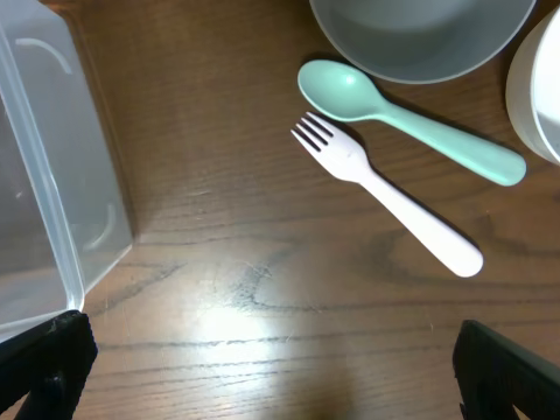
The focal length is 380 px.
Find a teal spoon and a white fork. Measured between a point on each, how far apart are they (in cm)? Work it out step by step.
Teal spoon: pixel (337, 88), depth ≈ 23.6 cm
White fork: pixel (337, 152), depth ≈ 24.6 cm
Difference across the image ≈ 3.9 cm
Depth difference = 24.6 - 23.6 = 1.0 cm
Straight-line distance = √(difference across the image² + depth difference²) = √(3.9² + 1.0²) = 4.0 cm
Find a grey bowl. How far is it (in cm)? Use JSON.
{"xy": [418, 41], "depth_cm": 23.6}
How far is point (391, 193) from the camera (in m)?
0.252
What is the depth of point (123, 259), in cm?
27.1
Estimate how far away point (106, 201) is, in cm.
25.2
